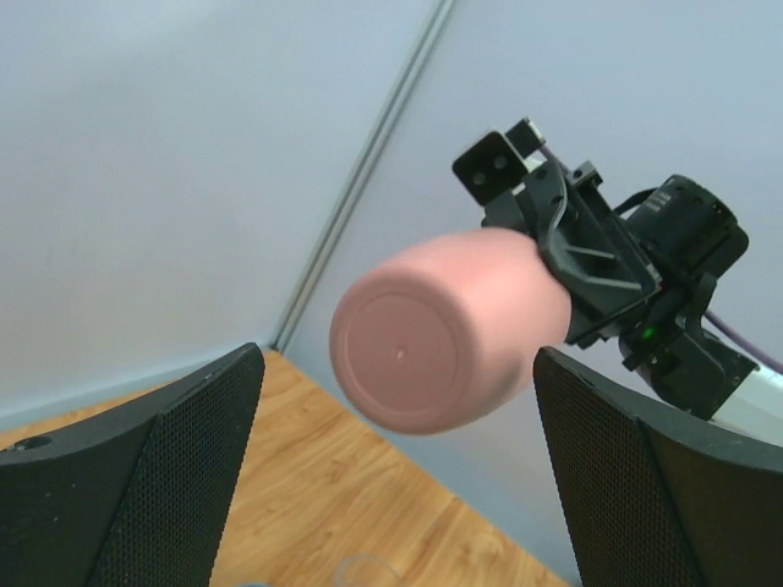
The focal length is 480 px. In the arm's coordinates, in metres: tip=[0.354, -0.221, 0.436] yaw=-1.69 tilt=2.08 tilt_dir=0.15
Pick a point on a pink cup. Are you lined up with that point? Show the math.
Pink cup: at (438, 333)
Spot straight below the gripper: (396, 362)
Error right in the picture ≈ 0.007 m
Error up in the picture ≈ 0.001 m
Picture right, in the arm's axes = (cos(yaw), sin(yaw)) = (cos(-1.69), sin(-1.69)) = (-0.119, -0.993)
Picture up, in the arm's axes = (-sin(yaw), cos(yaw)) = (0.993, -0.119)
Move = error right × picture right + error up × picture up = 0.007 × (-0.119, -0.993) + 0.001 × (0.993, -0.119) = (0.000, -0.007) m
Target = tip + move = (0.354, -0.221) + (0.000, -0.007) = (0.354, -0.228) m
Length of the move = √(0.000² + (-0.007)²) = 0.007 m
Lined up (within 0.02 m)? 0.007 < 0.02, so yes
